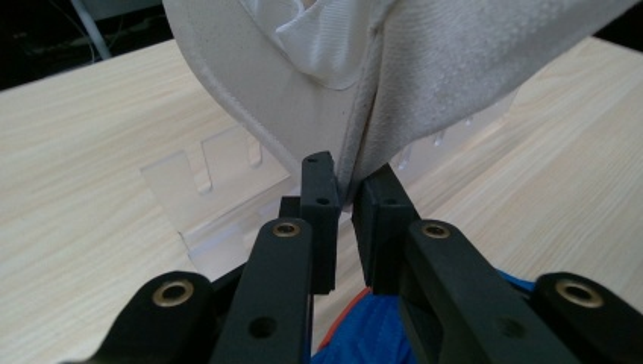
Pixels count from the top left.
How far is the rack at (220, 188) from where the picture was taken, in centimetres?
22.2
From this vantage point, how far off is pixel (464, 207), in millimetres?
243
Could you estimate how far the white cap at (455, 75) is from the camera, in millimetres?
81
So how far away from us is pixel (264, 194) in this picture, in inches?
9.8
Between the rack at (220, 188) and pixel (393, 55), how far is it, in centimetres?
17.2
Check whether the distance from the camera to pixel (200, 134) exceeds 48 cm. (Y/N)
N
